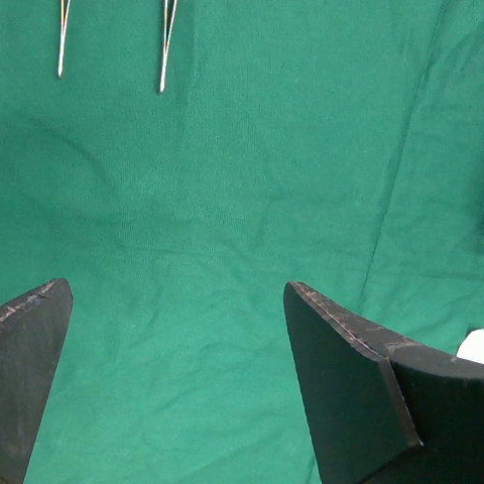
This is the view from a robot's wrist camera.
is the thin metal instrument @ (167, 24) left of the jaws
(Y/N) Y
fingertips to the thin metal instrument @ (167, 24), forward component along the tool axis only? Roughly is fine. About 19 cm, forward only.
